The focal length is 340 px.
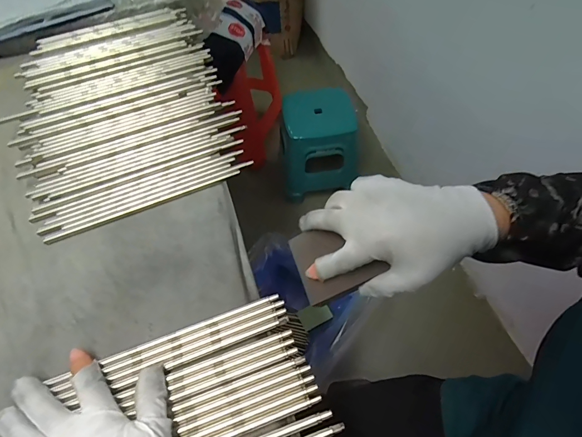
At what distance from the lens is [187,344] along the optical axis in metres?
0.300

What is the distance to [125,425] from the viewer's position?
25.0 cm

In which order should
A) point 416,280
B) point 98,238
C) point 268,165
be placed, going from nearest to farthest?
1. point 416,280
2. point 98,238
3. point 268,165

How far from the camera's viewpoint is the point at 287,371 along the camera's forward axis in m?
0.283

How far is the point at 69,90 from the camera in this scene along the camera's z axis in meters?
0.480

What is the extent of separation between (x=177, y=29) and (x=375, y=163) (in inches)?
38.36

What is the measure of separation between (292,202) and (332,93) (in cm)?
43.1

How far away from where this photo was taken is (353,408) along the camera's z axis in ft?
1.323

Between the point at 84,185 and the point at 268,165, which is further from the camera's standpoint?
the point at 268,165

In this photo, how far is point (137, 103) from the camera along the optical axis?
45.4cm

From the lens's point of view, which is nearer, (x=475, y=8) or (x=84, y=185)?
(x=84, y=185)

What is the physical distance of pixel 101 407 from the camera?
10.25 inches

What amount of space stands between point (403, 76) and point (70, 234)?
46.85 inches

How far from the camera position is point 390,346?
87.3 centimetres

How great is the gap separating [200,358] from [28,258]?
0.759 ft

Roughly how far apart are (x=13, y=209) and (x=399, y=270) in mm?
438

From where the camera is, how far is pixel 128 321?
0.322 metres

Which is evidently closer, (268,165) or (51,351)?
(51,351)

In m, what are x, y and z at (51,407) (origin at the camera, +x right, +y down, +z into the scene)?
(-0.186, 0.147, 0.265)

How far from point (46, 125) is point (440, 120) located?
122.8cm

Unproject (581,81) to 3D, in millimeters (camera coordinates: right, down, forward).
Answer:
(747, -353, 877)

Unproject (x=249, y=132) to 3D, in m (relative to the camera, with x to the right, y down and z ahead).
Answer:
(-0.165, -0.344, 1.365)

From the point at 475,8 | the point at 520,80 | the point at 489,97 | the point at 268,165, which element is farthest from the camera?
the point at 268,165
